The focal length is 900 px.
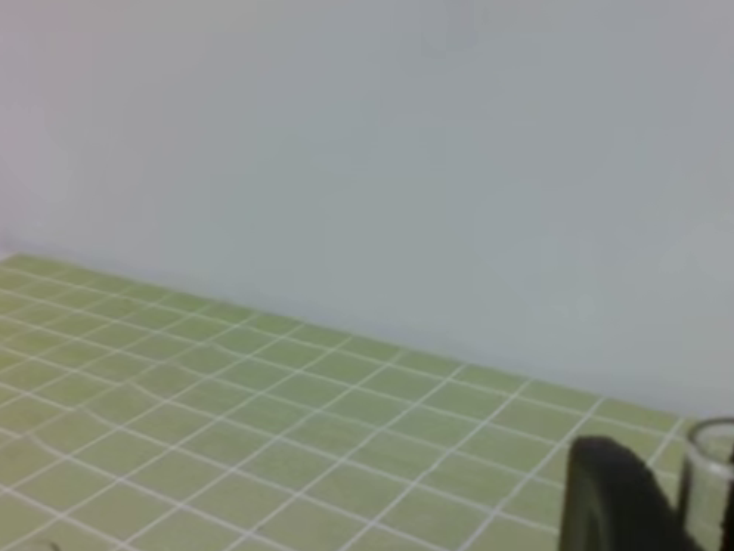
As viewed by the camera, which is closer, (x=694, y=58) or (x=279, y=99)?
(x=694, y=58)

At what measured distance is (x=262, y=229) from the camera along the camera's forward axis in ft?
2.31

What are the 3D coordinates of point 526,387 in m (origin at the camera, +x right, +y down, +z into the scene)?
(0.103, 0.073, 0.584)

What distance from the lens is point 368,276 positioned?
2.163 ft

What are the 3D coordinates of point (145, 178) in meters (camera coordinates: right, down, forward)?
(-0.188, -0.083, 0.764)

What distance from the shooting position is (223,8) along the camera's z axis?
0.66 m

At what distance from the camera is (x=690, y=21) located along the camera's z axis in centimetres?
48.6

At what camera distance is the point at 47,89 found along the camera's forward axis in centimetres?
80.1

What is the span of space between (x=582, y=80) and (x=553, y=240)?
9.9 centimetres

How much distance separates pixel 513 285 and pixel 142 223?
0.35 m

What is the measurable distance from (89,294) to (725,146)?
0.52m

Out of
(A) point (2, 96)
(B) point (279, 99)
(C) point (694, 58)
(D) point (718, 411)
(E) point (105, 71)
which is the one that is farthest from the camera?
(A) point (2, 96)

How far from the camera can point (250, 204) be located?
2.310ft

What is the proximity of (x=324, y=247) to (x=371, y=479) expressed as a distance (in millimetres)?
236

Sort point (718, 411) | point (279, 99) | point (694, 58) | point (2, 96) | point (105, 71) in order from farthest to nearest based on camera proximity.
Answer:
point (2, 96) → point (105, 71) → point (279, 99) → point (718, 411) → point (694, 58)

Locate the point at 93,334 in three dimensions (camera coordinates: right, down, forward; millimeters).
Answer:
(-212, 46, 689)

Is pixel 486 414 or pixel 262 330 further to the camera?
pixel 262 330

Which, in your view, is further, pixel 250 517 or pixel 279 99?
pixel 279 99

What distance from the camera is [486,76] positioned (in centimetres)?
55.9

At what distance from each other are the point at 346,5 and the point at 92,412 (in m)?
0.31

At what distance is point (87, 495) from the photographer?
1.557 feet

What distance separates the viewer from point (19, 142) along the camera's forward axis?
0.85 meters

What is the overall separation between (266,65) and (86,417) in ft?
0.91
